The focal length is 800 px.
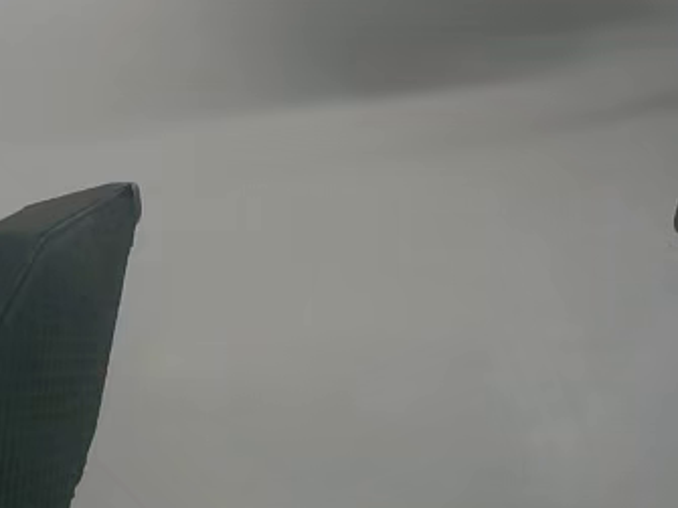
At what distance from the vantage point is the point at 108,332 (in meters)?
0.095

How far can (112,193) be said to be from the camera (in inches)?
3.81

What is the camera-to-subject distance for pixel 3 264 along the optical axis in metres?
0.071

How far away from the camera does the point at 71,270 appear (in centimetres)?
8.0
